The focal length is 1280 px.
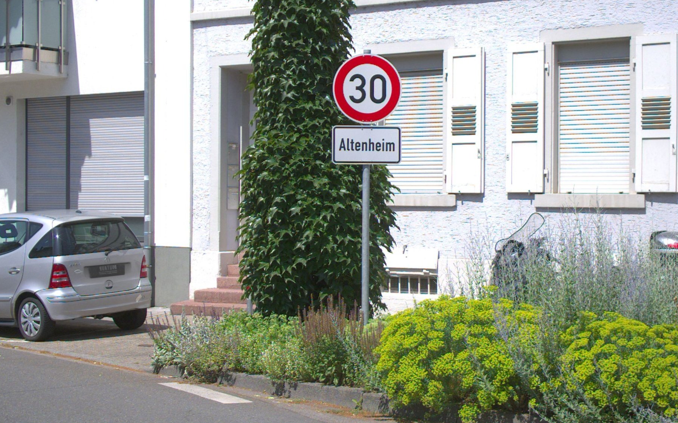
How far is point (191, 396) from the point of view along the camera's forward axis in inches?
424

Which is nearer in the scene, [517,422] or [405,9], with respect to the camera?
[517,422]

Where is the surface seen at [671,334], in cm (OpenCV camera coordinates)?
(225, 83, 869)

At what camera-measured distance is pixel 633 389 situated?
8008 mm

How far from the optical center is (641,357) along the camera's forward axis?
26.8 feet

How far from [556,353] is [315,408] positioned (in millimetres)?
2565

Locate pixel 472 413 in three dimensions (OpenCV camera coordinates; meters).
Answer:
(0.93, 1.39, 8.90)

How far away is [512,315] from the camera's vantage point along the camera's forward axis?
882 centimetres

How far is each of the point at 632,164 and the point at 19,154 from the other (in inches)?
415

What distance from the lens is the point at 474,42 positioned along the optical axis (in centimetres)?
1664

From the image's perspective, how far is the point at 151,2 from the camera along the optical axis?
1962 centimetres

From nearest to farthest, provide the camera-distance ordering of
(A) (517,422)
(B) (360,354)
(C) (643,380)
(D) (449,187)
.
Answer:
(C) (643,380) → (A) (517,422) → (B) (360,354) → (D) (449,187)

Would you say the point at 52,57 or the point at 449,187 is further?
the point at 52,57

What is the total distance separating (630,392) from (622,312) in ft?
4.62

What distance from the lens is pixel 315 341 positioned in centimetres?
1045

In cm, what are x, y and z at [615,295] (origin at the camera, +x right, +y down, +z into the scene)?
(196, 59, 909)

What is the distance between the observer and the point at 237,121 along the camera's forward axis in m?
19.0

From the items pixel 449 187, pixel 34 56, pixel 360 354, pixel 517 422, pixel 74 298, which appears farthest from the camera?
pixel 34 56

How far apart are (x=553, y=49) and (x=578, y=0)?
0.67m

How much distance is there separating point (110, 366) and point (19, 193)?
8.74 metres

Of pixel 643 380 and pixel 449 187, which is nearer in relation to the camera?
pixel 643 380

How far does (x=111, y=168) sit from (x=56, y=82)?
69.5 inches

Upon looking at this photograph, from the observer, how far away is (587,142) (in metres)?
16.0
